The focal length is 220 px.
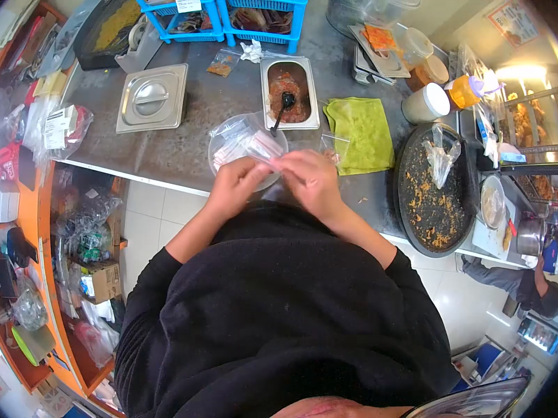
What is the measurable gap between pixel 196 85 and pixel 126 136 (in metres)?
0.246

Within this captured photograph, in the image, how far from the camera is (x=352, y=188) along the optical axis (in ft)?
1.721

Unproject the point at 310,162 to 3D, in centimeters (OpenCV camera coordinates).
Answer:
(4.6, -6.8, 31.0)

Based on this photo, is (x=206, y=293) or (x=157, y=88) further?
(x=157, y=88)

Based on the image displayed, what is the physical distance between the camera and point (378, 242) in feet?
1.159

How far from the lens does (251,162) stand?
33.6 cm

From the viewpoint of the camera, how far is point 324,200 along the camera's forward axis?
31.3cm

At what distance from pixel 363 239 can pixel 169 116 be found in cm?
45.7

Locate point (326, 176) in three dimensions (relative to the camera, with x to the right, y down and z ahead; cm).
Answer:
(7.0, -4.8, 31.2)

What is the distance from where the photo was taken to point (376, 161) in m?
0.504

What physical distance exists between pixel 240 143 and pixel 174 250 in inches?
11.16

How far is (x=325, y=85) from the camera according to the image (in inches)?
19.57

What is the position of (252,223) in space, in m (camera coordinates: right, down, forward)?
(-0.041, 0.023, 0.337)

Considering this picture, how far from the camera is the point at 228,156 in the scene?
472mm

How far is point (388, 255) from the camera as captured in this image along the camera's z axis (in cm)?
34.0

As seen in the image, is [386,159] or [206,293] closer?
[206,293]

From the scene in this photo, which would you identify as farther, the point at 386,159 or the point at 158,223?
the point at 158,223

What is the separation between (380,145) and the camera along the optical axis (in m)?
0.502

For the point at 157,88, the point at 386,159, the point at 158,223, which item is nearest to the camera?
the point at 157,88

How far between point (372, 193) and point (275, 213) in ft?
0.974

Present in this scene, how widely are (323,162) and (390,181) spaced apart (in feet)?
1.028

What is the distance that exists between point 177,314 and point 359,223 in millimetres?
306

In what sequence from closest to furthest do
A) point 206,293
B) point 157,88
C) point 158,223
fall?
point 206,293, point 157,88, point 158,223
